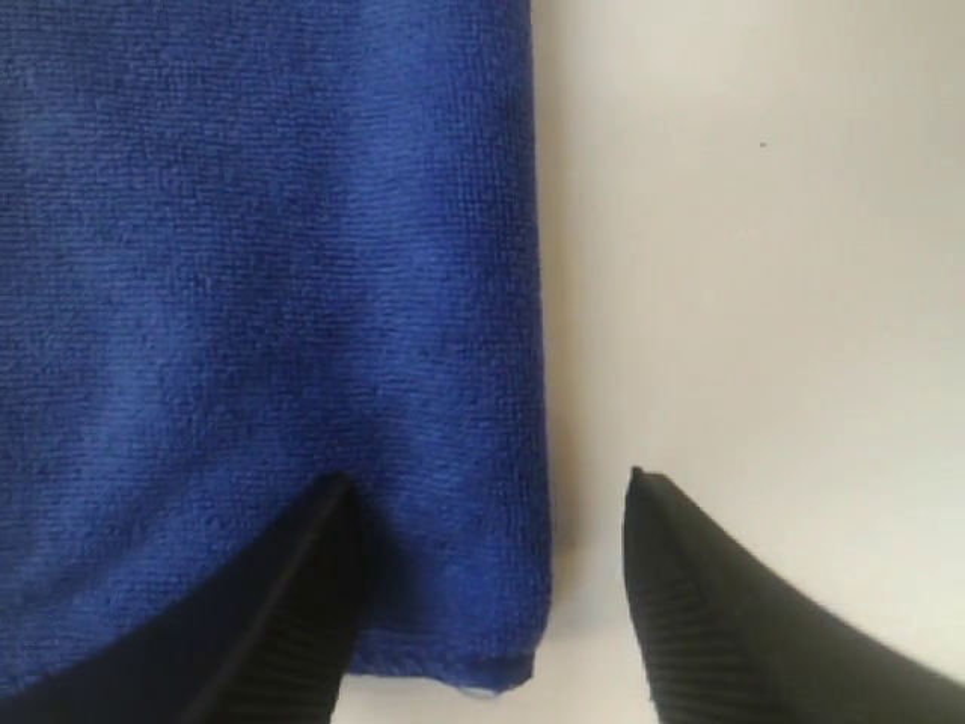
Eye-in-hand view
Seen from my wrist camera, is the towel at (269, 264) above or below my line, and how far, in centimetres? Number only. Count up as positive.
3.9
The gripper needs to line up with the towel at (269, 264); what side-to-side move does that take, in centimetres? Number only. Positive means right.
-3.6
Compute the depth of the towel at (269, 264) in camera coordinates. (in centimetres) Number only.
12.1
